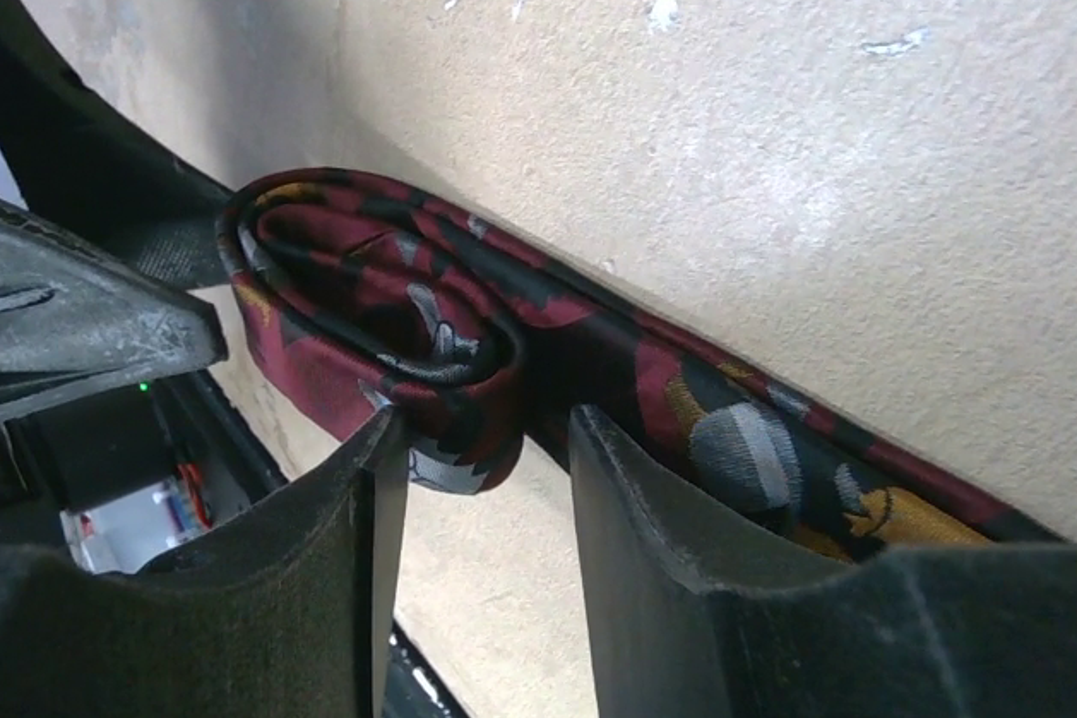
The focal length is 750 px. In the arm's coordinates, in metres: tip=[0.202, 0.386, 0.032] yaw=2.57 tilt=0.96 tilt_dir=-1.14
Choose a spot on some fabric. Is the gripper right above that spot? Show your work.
Fabric: at (410, 312)
Spot straight below the gripper: (488, 419)
Offset right in the image ≈ -0.023 m
Offset up in the image ≈ 0.016 m
Image right, in the arm's axes = (cos(yaw), sin(yaw)) = (cos(2.57), sin(2.57)) = (-0.841, 0.541)
Image up, in the arm's axes = (-sin(yaw), cos(yaw)) = (-0.541, -0.841)
Move = offset right × image right + offset up × image up = -0.023 × (-0.841, 0.541) + 0.016 × (-0.541, -0.841) = (0.011, -0.026) m
Target = tip + move = (0.202, 0.386) + (0.011, -0.026) = (0.213, 0.360) m
Distance to move = √(0.011² + (-0.026)²) = 0.028 m
Lined up (within 0.02 m)? 0.028 ≥ 0.02, so no
